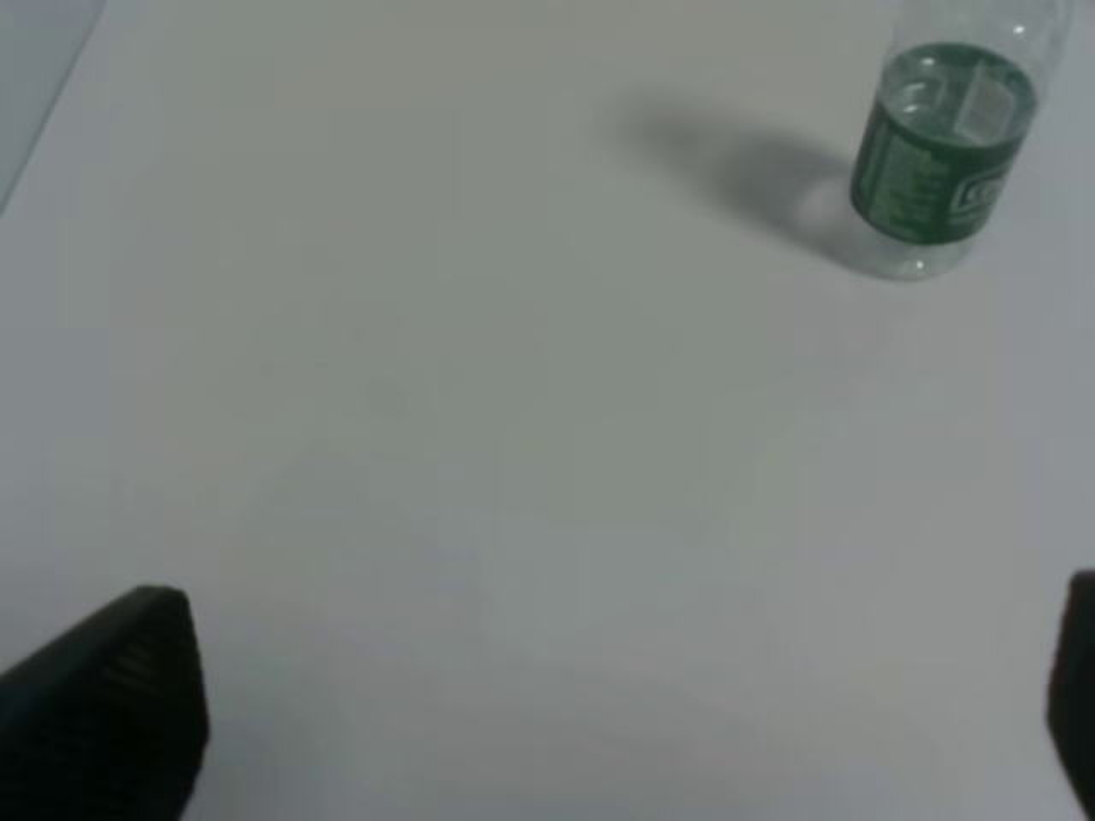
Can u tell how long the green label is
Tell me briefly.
0.081 m or so.
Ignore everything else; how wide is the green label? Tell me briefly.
roughly 0.054 m
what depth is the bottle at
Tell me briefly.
Estimated at 0.375 m.
